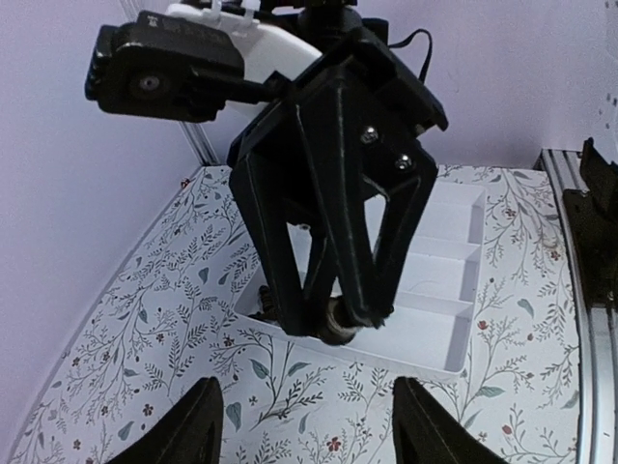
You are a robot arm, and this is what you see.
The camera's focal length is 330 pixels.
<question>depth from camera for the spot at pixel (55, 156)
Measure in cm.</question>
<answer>44.3 cm</answer>
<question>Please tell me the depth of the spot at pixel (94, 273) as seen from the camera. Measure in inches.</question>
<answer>20.8 in</answer>
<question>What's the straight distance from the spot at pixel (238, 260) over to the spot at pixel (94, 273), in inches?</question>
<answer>12.0 in</answer>
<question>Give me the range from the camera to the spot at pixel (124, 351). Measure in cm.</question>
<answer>41.3 cm</answer>
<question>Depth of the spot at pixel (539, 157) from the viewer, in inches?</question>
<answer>19.2 in</answer>
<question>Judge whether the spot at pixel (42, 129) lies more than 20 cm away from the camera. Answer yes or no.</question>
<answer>yes</answer>
